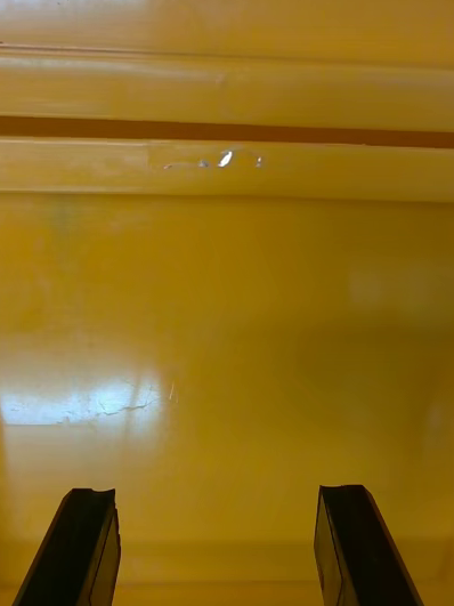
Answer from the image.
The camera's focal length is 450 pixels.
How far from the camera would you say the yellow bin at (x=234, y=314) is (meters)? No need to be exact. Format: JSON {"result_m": 0.21}
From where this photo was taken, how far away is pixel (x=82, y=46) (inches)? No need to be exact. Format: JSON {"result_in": 6}
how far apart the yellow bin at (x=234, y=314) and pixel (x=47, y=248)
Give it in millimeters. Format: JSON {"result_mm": 90}
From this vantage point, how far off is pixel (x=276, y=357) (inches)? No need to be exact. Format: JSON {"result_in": 9}
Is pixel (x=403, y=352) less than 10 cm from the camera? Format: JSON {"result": false}
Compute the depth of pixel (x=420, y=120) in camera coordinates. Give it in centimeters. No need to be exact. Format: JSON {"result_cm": 12}
